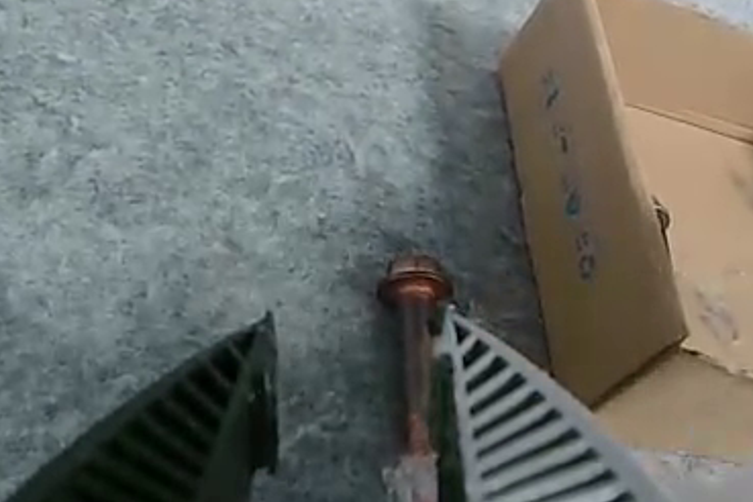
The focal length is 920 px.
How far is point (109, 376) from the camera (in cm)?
21.4
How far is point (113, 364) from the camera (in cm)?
21.6
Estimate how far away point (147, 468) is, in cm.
10.1
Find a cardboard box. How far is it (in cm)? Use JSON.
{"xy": [735, 329], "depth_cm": 31.2}
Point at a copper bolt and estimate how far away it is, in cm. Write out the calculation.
Pixel: (413, 288)
Opposite edges: (415, 256), (415, 454)
Size in pixels = 454 - 256 = 198 px
Real size ~ 5.6 cm
Depth = focal length * real size / size in pixels = 920 * 5.6 / 198 = 26.0 cm
